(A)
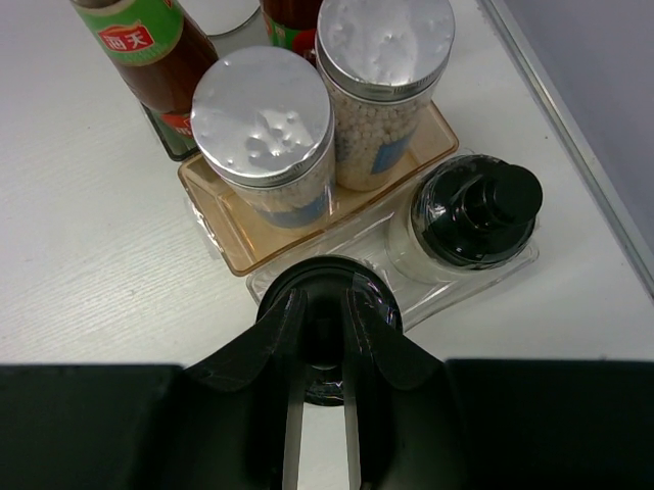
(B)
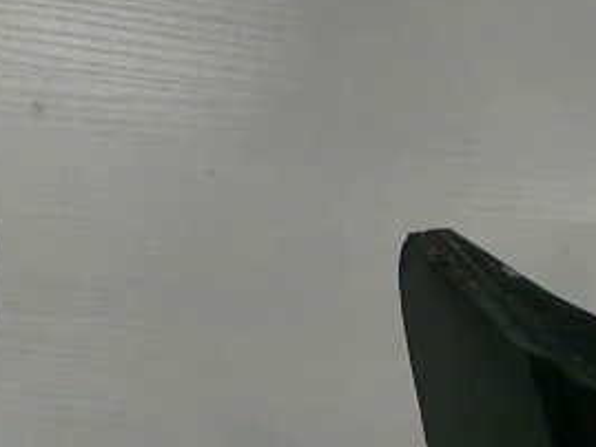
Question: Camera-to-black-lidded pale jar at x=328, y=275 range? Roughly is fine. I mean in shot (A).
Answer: Approximately 16 centimetres.

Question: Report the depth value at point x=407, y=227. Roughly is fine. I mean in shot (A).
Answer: Approximately 22 centimetres.

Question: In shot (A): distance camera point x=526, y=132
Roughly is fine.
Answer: Approximately 31 centimetres.

